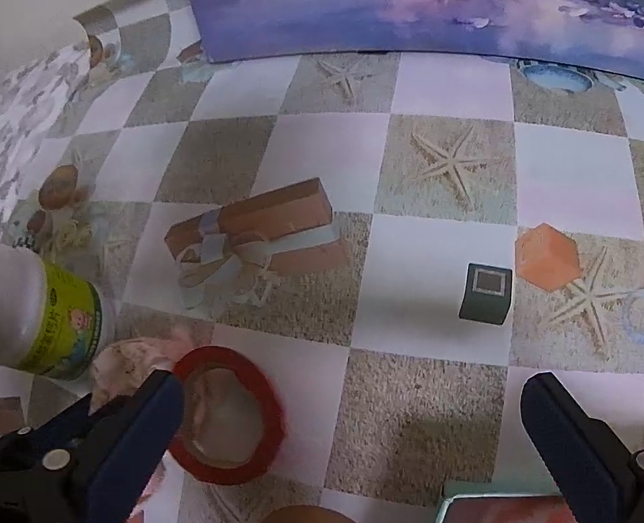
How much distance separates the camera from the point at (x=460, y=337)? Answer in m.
0.159 meters
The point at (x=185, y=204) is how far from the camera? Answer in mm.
224 millimeters
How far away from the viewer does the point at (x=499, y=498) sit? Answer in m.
0.108 meters
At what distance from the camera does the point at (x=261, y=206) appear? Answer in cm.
20.9 centimeters
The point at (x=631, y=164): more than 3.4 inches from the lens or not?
yes
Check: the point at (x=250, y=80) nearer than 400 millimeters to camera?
yes
